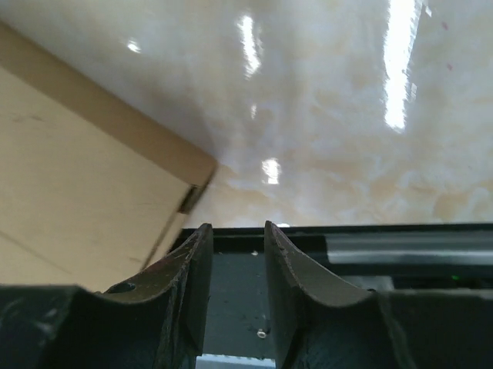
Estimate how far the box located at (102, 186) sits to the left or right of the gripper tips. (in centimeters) Seen from the wrist camera, the box located at (102, 186) is offset from the fingertips by 6.5 centimeters to the left.
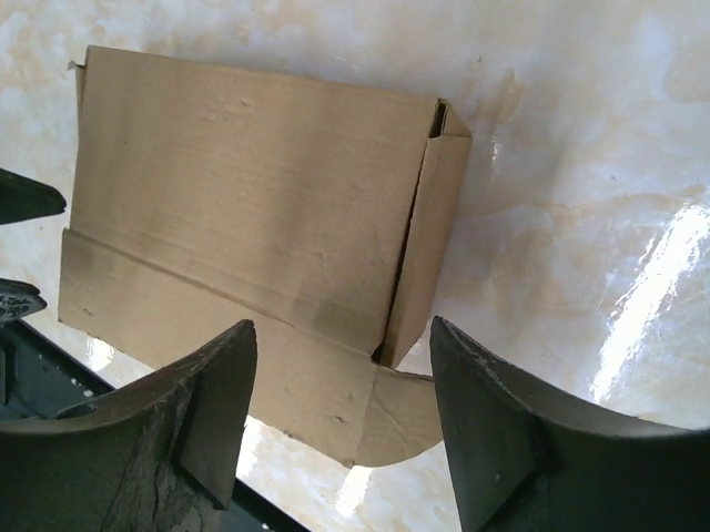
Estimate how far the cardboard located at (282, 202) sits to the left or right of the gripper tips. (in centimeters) Seen from the wrist camera, the cardboard located at (282, 202) is offset from the fingertips by 2.4 centimeters to the left.
